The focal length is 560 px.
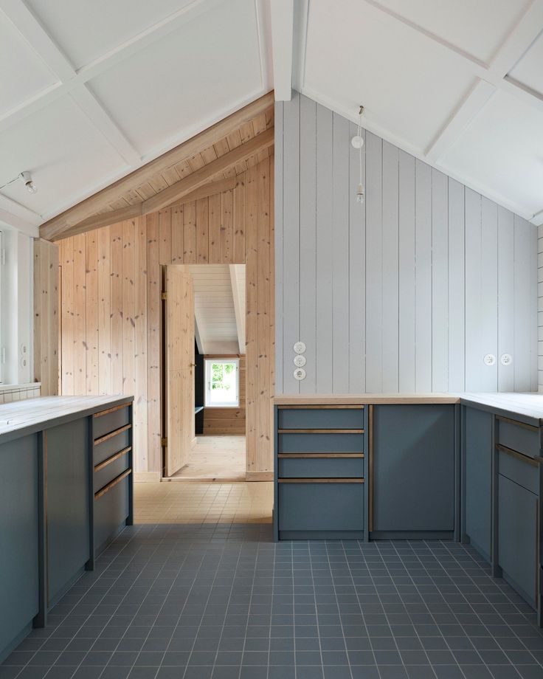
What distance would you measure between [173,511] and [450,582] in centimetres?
199

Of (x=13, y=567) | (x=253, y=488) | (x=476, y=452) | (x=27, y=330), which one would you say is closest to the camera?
(x=13, y=567)

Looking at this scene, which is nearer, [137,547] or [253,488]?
[137,547]

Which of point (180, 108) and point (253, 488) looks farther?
point (253, 488)

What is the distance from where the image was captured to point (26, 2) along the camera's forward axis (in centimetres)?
208

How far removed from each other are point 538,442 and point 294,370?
1627mm

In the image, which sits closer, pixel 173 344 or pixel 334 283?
pixel 334 283

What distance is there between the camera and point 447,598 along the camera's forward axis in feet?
8.27

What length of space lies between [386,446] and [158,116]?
2.35 m

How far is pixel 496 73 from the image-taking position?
2.49 metres

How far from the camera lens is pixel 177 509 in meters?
4.00

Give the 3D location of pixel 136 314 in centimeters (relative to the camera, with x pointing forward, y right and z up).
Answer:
(496, -120, 23)

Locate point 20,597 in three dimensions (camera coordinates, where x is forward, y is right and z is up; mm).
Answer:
(2070, -931, -956)

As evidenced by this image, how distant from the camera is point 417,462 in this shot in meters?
3.28

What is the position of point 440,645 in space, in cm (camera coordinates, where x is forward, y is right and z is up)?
(212, 64, -116)

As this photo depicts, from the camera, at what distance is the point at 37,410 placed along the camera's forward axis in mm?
2721

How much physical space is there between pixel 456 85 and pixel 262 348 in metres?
2.71

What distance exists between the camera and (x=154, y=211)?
15.8 ft

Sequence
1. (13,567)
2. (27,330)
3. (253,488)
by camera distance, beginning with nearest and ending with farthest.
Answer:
(13,567), (27,330), (253,488)

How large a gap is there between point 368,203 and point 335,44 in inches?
38.5

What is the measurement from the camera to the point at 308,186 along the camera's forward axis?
144 inches

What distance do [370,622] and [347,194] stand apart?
8.25 feet

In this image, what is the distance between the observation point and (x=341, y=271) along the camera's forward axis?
3.63 m
